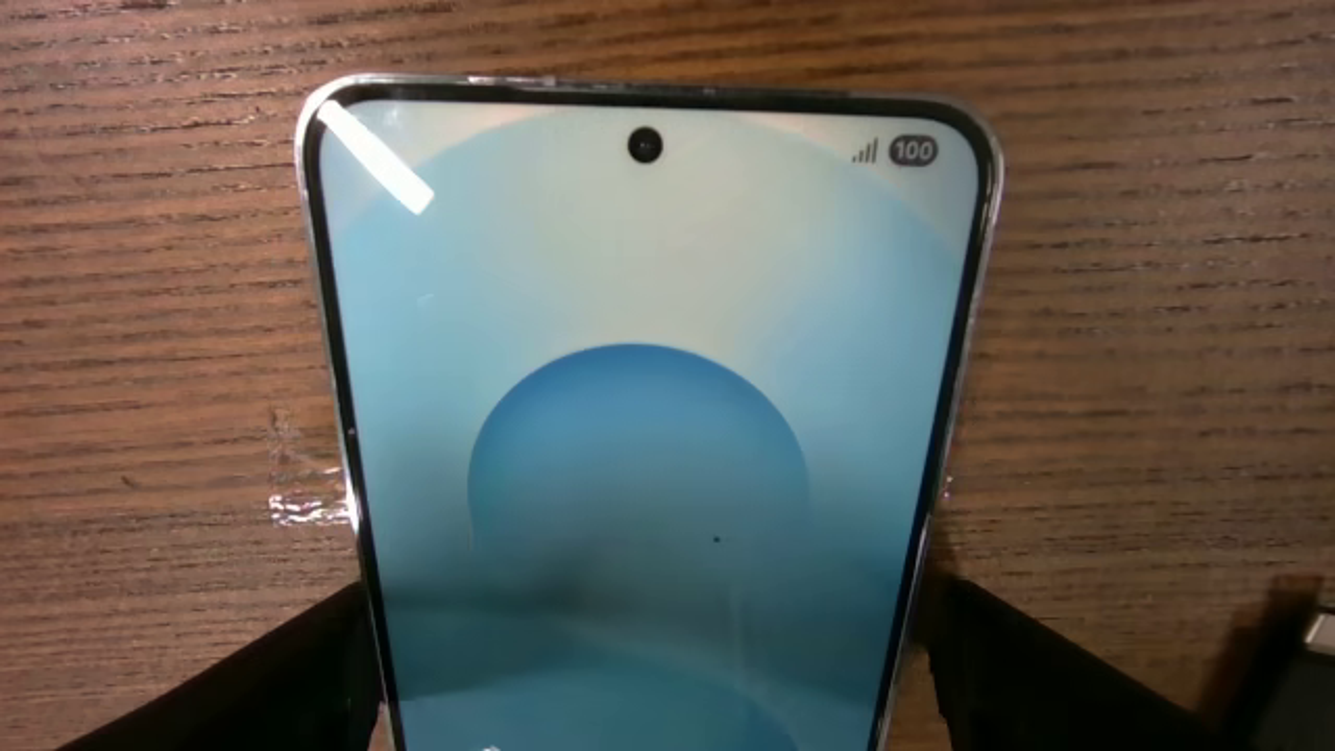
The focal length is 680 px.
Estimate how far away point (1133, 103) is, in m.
0.074
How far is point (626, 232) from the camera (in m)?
0.073
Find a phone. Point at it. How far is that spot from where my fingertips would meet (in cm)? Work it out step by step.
Where the fingertips would meet: pixel (662, 617), depth ≈ 9.5 cm
Phone: pixel (651, 272), depth ≈ 7.4 cm
Ahead = object depth - fingertip depth = 7.4 - 9.5 = -2.1 cm
Right of the fingertips ≈ -0.1 cm
Down from the fingertips ≈ -4.5 cm
Distance = √(ahead² + right² + down²) = √((-2.1)² + (-0.1)² + (-4.5)²) = 5.0 cm
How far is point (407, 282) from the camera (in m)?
0.075
